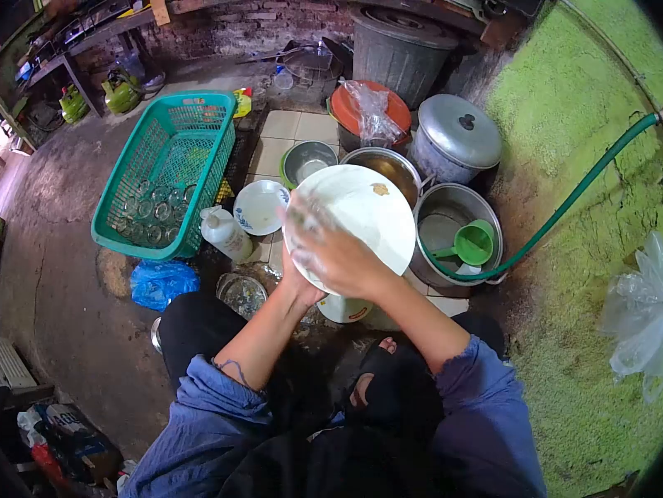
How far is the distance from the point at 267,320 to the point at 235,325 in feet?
0.23

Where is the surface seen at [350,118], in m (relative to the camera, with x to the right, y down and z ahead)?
(0.069, -0.456, 0.808)

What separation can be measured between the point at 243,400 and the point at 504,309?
800mm

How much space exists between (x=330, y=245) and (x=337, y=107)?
697 mm

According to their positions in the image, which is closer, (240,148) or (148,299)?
(148,299)

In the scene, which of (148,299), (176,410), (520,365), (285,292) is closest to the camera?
(176,410)

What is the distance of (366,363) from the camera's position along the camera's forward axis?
704 millimetres

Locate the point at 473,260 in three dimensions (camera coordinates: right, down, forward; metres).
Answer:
(0.489, 0.043, 0.786)

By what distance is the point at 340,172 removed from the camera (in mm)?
386

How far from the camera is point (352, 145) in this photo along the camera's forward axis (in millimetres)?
949

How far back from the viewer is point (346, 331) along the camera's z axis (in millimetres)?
823

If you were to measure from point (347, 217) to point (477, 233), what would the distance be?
2.235 feet

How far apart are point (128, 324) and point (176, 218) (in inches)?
18.01

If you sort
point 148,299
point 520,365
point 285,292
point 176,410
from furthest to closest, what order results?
point 148,299
point 520,365
point 285,292
point 176,410

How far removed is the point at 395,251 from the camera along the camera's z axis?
396mm

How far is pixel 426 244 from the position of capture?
0.88 m

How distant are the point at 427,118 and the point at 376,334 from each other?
2.366ft

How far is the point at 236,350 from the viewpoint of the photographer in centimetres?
31.7

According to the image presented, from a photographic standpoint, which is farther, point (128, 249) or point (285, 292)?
point (128, 249)

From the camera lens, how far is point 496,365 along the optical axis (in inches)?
10.58

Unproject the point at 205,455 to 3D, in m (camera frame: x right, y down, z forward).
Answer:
(-0.115, 0.193, 0.157)

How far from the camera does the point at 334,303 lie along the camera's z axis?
82.7 centimetres

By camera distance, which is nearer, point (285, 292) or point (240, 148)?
point (285, 292)
